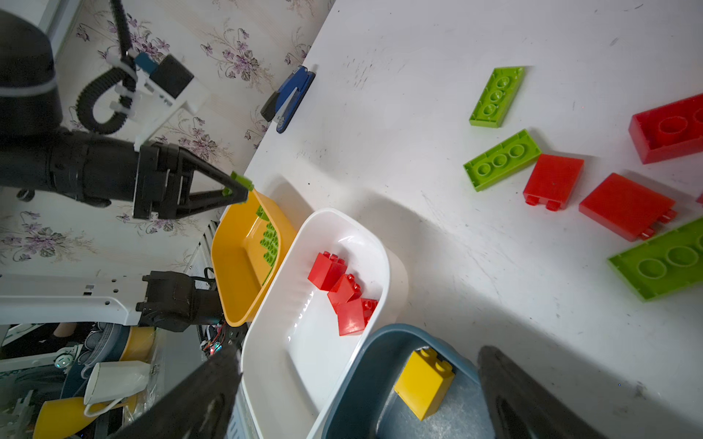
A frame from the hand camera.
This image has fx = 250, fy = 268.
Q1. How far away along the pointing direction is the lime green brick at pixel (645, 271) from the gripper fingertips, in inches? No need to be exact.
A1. The lime green brick at pixel (645, 271) is 3 inches ahead.

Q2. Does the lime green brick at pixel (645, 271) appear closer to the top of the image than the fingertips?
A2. Yes.

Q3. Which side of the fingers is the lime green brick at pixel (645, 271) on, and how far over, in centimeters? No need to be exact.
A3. It's 20 centimeters right.

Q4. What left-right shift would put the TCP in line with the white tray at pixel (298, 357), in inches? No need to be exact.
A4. Approximately 3 inches left.

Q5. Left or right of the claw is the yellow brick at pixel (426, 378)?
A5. Pretty sure it's right.

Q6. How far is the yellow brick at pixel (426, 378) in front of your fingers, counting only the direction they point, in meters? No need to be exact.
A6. The yellow brick at pixel (426, 378) is 0.07 meters ahead.

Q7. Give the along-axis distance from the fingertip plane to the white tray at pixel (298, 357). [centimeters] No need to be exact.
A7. Looks like 17 centimeters.

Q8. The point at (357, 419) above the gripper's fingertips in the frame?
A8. No.

